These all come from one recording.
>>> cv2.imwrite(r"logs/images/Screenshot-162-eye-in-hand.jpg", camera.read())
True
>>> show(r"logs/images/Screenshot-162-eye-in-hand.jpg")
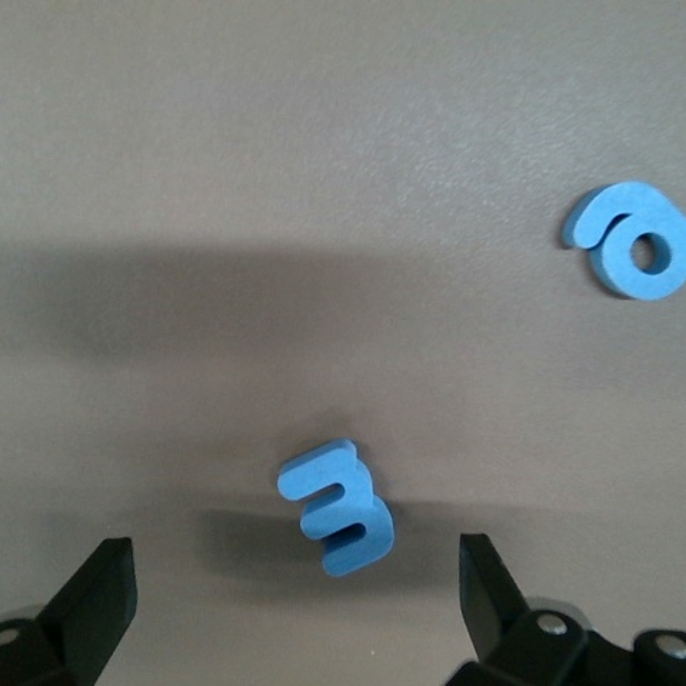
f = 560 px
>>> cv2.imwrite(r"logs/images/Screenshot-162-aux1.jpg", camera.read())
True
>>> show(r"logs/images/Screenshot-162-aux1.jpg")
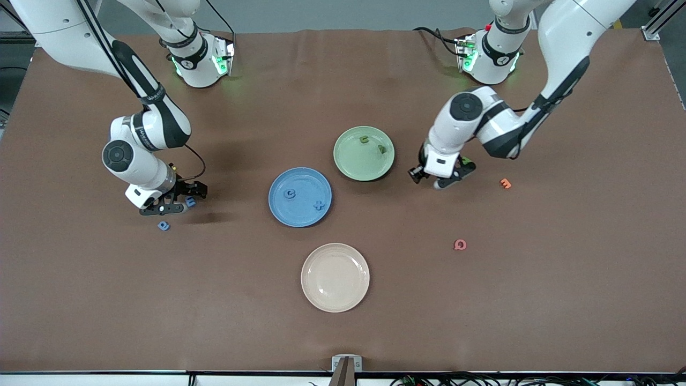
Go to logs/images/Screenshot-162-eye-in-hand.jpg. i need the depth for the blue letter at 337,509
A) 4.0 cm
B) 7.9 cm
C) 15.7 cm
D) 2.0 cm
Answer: C
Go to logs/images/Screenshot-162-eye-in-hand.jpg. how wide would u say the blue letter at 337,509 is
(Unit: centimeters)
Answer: 2.4 cm
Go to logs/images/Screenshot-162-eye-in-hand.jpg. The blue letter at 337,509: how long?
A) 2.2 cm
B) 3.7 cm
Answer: B
